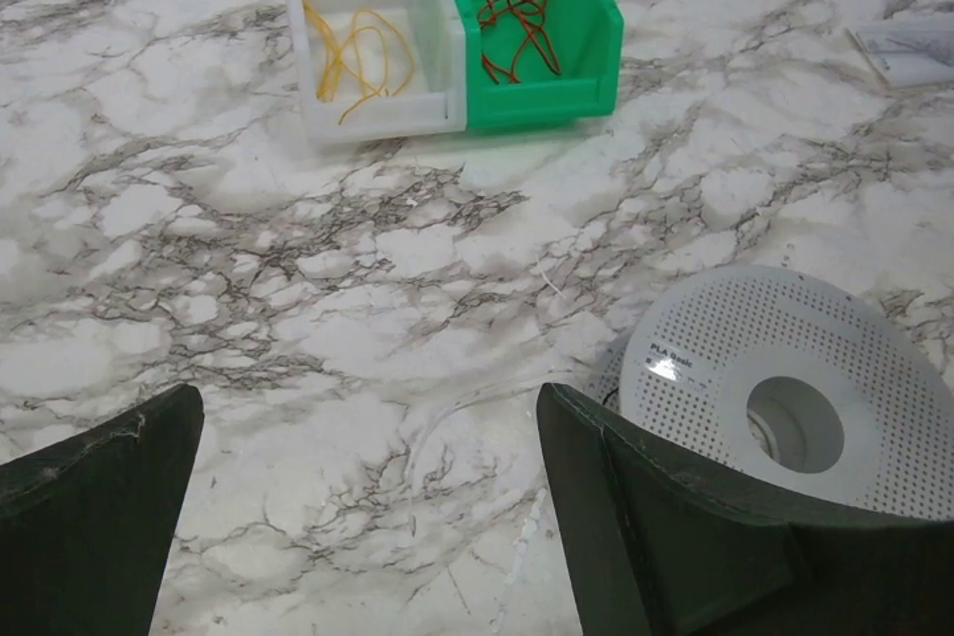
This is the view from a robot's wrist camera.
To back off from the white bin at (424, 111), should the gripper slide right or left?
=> left
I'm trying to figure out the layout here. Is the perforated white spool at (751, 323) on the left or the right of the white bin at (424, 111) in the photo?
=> right
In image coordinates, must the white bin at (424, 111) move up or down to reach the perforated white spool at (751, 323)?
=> down
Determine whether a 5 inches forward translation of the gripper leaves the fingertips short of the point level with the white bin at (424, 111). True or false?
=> true
